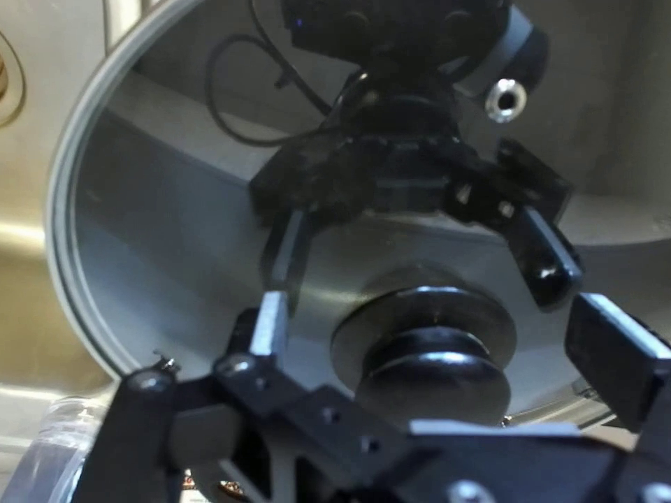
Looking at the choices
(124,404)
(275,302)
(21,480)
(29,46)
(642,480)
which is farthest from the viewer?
(29,46)

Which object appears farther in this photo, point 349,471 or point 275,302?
point 275,302

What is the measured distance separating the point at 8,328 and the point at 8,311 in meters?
0.020

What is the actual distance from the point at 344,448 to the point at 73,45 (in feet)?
1.481

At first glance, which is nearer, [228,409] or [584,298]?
[228,409]

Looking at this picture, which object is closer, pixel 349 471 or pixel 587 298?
pixel 349 471

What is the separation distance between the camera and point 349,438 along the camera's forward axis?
0.086 meters

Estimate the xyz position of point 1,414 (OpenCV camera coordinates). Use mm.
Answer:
(-280, 137, 428)

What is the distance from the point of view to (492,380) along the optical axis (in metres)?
0.161

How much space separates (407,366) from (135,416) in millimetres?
89

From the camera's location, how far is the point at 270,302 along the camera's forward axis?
0.147 metres

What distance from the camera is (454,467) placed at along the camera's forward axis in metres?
0.077

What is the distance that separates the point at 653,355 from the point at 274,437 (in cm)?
9.4

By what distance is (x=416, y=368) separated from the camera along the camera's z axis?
16.1 centimetres

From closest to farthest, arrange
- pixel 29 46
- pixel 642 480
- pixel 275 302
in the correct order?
pixel 642 480
pixel 275 302
pixel 29 46

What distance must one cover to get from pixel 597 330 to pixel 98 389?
15.68 inches

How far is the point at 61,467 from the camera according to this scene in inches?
15.15

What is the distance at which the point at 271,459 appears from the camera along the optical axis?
98 millimetres

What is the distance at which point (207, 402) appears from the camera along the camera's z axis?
110mm

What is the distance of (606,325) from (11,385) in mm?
445

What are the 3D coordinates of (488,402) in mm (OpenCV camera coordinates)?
(48, 48, 161)

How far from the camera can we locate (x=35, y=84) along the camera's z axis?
17.40 inches

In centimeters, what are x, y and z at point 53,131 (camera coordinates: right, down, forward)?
(-25.9, -11.0, 46.8)
